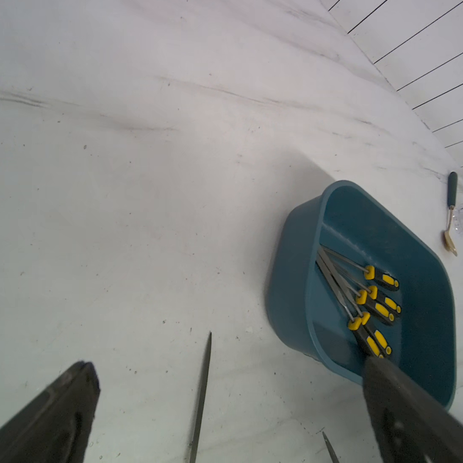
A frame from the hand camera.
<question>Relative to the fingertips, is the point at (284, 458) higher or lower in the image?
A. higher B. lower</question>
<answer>B</answer>
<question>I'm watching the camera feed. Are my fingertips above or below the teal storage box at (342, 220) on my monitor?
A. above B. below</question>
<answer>B</answer>
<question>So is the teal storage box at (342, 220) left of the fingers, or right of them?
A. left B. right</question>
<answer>B</answer>
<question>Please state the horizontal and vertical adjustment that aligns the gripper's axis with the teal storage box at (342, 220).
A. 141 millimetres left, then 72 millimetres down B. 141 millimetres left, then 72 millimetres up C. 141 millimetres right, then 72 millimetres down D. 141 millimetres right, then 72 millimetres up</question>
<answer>C</answer>
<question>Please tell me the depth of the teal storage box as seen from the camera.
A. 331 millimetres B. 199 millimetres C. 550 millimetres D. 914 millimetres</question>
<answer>A</answer>
